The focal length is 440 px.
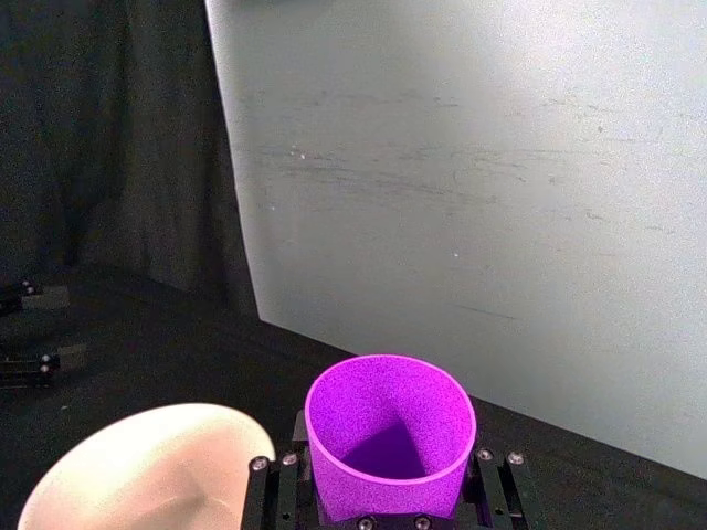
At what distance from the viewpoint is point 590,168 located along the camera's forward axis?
0.584m

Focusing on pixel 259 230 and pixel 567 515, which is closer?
pixel 567 515

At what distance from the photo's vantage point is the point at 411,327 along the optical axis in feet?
2.712

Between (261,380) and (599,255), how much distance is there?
0.488 m

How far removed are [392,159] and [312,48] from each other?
24.9cm

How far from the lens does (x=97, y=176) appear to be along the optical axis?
797mm

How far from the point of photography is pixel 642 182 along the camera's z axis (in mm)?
556

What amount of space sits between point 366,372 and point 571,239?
0.566 meters

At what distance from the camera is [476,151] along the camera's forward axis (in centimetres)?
66.1

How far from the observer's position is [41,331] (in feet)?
1.875

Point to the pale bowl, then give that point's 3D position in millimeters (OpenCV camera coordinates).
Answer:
(144,469), at (-144, 141, 298)

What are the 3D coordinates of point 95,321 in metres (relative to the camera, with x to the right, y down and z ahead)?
(-0.354, 0.077, 0.594)

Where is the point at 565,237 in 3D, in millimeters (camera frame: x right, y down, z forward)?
(308, -40, 628)

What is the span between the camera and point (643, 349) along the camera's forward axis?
61.5cm

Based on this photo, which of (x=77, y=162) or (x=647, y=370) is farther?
(x=77, y=162)

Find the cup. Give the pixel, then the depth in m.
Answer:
(388, 424), 0.162 m

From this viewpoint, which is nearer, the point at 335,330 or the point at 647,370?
the point at 647,370

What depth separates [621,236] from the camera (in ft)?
1.928

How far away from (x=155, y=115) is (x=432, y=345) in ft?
2.237
